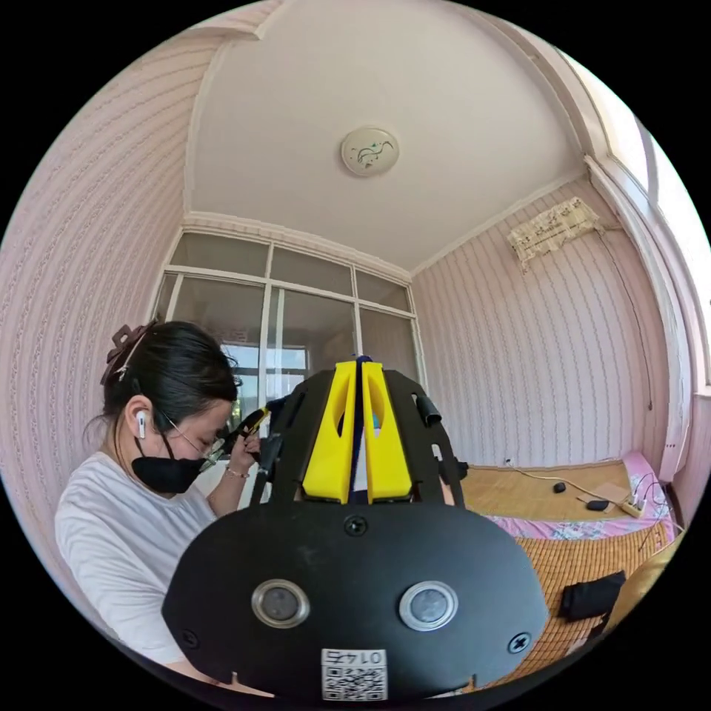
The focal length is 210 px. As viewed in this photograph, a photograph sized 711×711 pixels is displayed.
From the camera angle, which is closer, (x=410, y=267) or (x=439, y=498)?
(x=439, y=498)

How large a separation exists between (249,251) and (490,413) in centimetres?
294.2

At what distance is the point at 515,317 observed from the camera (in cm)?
162.4

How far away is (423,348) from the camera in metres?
2.652

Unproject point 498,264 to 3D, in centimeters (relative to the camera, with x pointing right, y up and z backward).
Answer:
(149.3, 103.8, -174.1)

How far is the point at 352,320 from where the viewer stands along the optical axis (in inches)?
89.41

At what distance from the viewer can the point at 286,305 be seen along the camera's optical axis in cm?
189.1

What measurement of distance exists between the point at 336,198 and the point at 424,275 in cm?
157.4

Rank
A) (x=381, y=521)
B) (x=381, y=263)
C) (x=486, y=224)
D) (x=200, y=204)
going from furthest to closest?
(x=381, y=263) > (x=486, y=224) > (x=200, y=204) > (x=381, y=521)

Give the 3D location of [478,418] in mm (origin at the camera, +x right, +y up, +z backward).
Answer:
(1303, -595, -1953)

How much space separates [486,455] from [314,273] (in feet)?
8.773

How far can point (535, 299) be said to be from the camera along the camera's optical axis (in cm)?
142.7

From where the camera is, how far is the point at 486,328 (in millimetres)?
1900

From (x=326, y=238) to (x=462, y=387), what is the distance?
2.288 meters

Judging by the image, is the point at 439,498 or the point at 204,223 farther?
the point at 204,223

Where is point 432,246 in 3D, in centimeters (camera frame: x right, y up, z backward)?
(94.3, 145.1, -225.6)

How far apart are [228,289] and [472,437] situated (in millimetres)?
2871

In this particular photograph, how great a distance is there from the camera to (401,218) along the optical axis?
183.1 cm

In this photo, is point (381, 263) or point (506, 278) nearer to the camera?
point (506, 278)

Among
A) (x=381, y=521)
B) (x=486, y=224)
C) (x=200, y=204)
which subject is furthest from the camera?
(x=486, y=224)

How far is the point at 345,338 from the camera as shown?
7.271 feet

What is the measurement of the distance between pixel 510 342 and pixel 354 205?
2015 millimetres

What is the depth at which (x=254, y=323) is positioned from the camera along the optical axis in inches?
66.43
